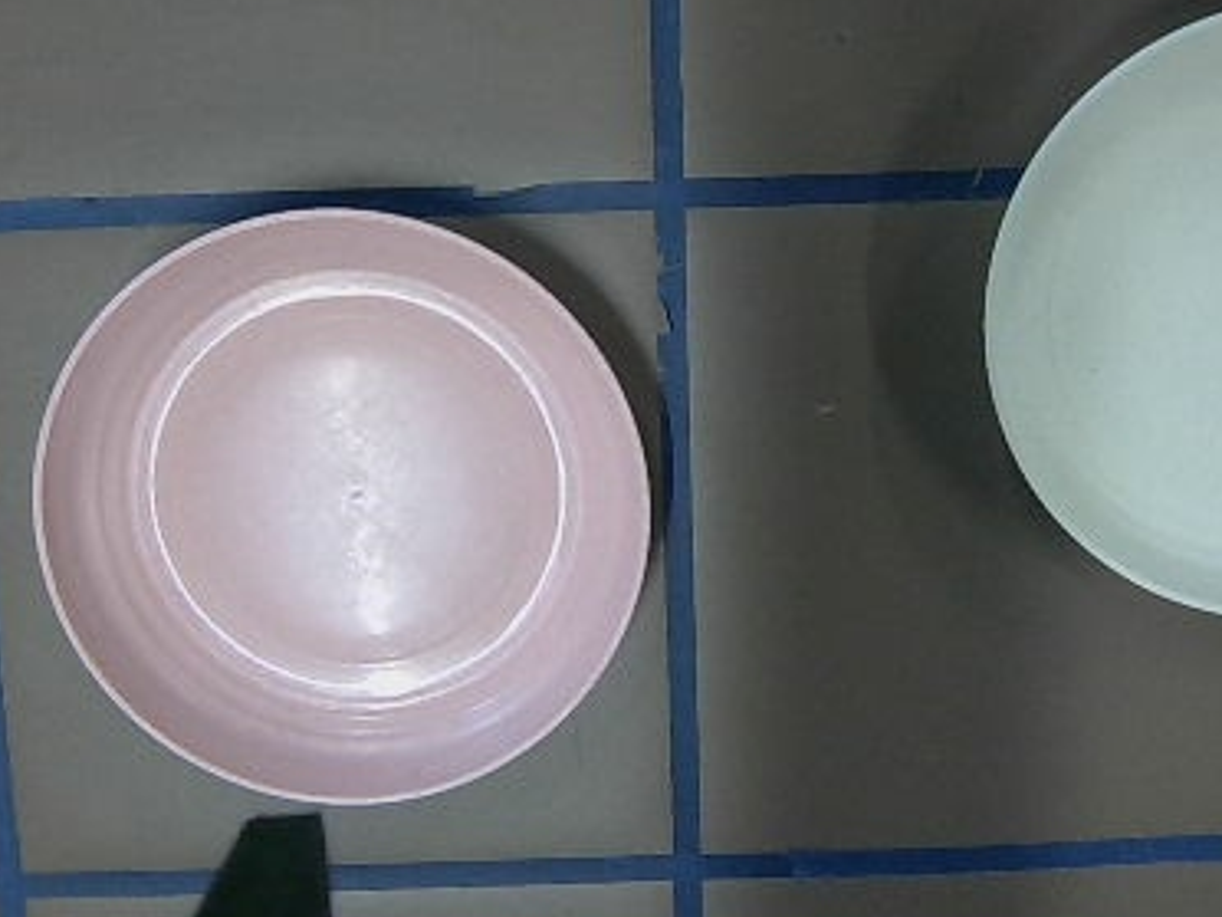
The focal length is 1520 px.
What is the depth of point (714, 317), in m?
0.51
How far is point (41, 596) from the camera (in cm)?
52.5
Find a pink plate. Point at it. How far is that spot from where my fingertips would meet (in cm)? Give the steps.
Where the fingertips would meet: pixel (783, 840), depth ≈ 16.0 cm
Pink plate: pixel (346, 478), depth ≈ 51.6 cm
Ahead = object depth - fingertip depth = 51.6 - 16.0 = 35.6 cm
Right of the fingertips ≈ -12.2 cm
Down from the fingertips ≈ 0.7 cm
Total distance = sqrt(ahead^2 + right^2 + down^2) = sqrt(35.6^2 + (-12.2)^2 + 0.7^2) = 37.6 cm
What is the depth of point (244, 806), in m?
0.54
